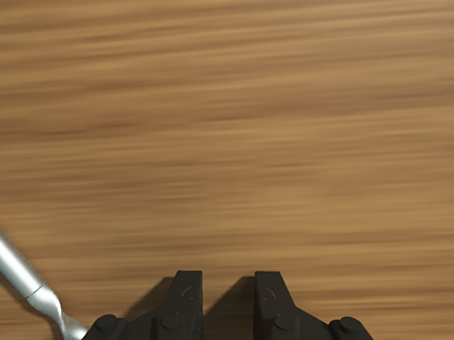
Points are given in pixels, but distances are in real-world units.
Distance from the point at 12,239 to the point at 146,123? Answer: 2.4 inches.
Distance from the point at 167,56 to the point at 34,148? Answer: 1.9 inches.
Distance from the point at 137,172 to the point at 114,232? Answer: 0.9 inches.
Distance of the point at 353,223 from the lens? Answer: 4.3 inches.
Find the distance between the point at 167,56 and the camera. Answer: 4.0 inches.
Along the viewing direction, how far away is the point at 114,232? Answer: 4.5 inches.
